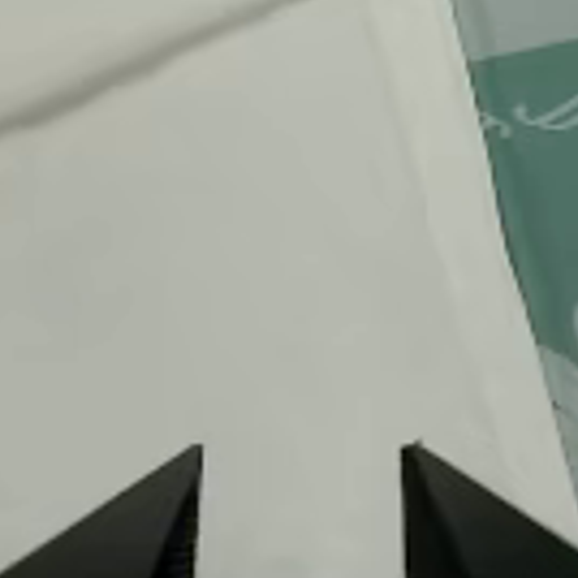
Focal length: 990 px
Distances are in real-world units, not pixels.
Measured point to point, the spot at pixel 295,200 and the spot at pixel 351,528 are 13.1 cm apart.
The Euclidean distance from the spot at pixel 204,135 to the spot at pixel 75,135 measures 5.8 cm.
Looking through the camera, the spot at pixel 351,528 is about 38.2 cm away.
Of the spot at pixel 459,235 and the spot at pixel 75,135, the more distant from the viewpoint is the spot at pixel 75,135.
